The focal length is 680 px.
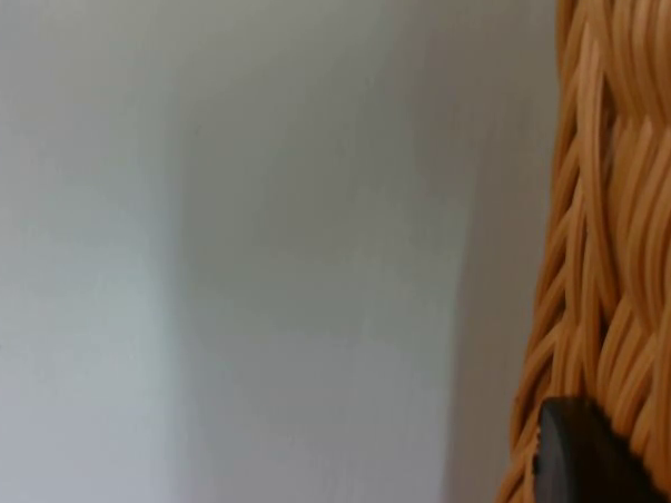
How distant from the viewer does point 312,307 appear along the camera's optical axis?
18.0cm

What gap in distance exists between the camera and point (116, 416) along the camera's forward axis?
164 millimetres

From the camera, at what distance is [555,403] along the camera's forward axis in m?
0.126

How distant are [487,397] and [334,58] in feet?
0.383

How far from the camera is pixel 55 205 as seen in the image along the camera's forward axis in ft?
0.479

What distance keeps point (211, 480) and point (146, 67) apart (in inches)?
4.14

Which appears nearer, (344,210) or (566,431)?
(566,431)

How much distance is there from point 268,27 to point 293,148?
0.028 meters

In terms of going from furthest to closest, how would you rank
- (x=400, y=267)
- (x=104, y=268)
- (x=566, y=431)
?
(x=400, y=267), (x=104, y=268), (x=566, y=431)

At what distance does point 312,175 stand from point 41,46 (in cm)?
6.5

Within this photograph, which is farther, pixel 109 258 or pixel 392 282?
pixel 392 282

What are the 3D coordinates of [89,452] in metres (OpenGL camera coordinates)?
(-0.058, -0.048, -0.164)

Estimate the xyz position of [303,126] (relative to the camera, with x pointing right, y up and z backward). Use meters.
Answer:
(-0.008, 0.030, -0.166)

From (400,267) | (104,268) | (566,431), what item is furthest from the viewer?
(400,267)

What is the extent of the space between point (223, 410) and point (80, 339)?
4.1 centimetres

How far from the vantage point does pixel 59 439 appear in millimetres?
160

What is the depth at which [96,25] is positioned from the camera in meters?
0.141

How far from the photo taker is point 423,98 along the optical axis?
0.178 m

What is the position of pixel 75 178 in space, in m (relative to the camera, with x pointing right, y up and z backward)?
(-0.055, 0.015, -0.146)

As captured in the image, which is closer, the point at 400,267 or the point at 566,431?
the point at 566,431

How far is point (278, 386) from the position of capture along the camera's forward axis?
182 mm

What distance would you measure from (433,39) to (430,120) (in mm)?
20

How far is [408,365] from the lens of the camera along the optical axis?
200 mm
